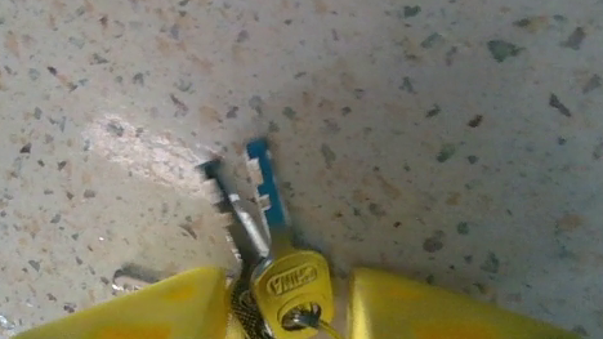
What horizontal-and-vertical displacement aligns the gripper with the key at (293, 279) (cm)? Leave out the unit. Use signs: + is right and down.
0.1, -0.4
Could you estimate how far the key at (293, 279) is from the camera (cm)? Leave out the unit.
9.1
